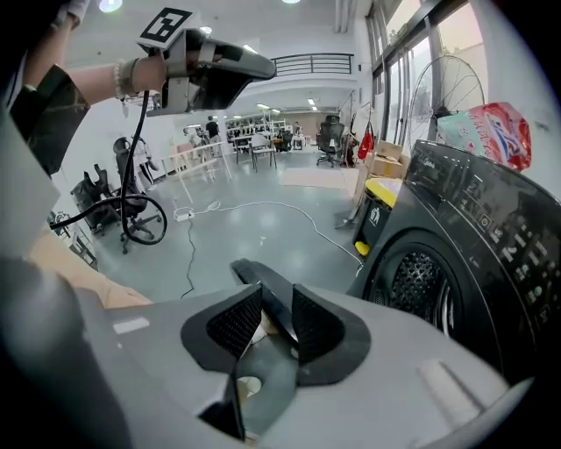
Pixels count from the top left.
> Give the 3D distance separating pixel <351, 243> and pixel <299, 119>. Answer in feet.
The 3D distance between pixel <351, 243> and pixel <299, 119> comes to 17 feet.
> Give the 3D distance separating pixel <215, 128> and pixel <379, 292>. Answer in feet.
The 3D distance between pixel <215, 128> and pixel <379, 292> comes to 19 feet.
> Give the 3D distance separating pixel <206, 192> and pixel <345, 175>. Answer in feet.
The 3D distance between pixel <206, 192> and pixel <345, 175> comes to 8 feet.
